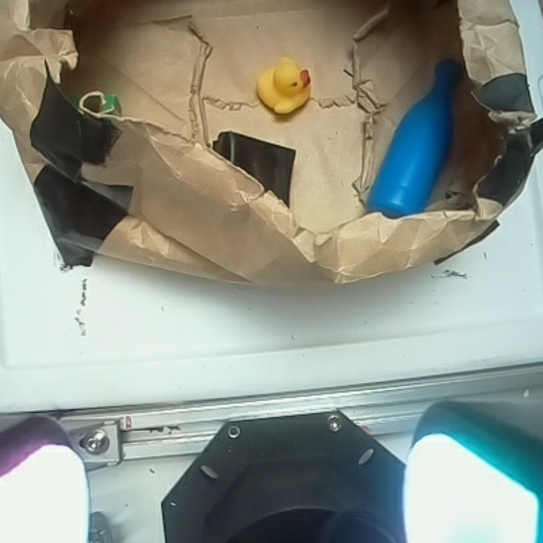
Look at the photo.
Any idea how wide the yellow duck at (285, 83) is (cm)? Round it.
3 centimetres

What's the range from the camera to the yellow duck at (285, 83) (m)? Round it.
0.27 metres

